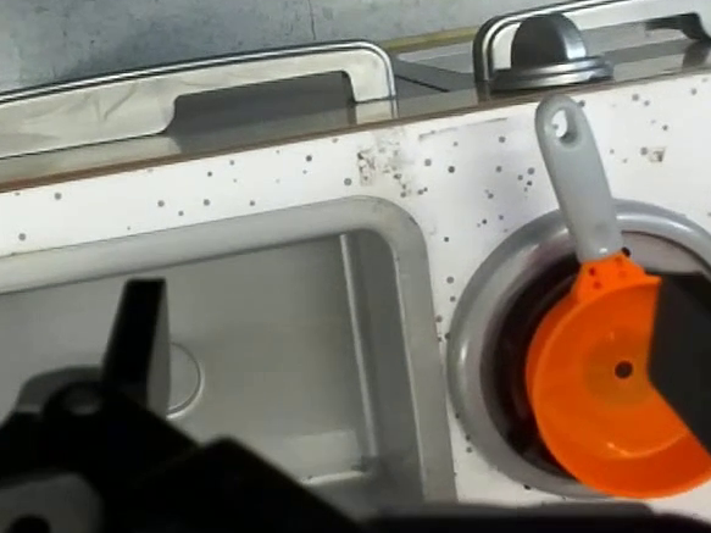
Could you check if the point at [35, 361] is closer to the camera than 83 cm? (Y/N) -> Y
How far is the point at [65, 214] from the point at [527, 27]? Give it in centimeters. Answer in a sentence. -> The segment joining the point at [65, 214] and the point at [527, 27] has a length of 22.7 cm.
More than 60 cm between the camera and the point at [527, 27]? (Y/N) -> N
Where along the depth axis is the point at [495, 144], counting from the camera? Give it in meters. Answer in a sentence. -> The range from the camera to the point at [495, 144] is 0.381 m.
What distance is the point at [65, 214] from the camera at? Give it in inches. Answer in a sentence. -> The point at [65, 214] lies at roughly 14.2 in from the camera.
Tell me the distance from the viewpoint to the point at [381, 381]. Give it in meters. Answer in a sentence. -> The point at [381, 381] is at a depth of 0.447 m.
